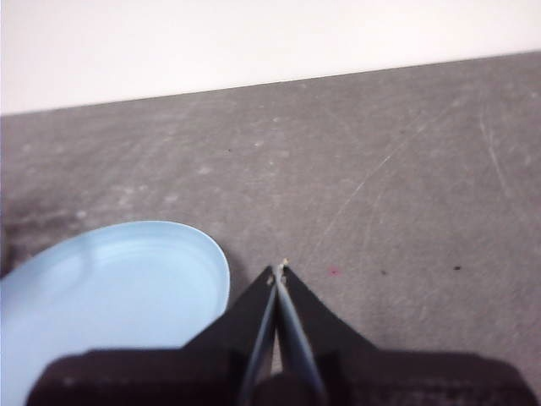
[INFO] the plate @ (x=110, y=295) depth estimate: 0.313 m
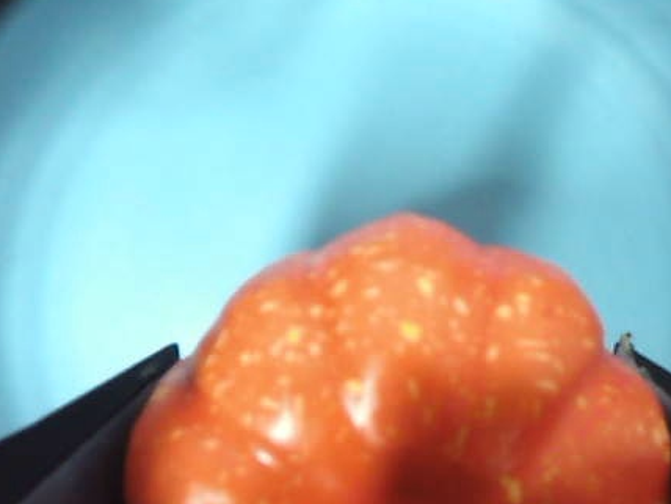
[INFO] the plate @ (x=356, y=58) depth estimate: 0.176 m
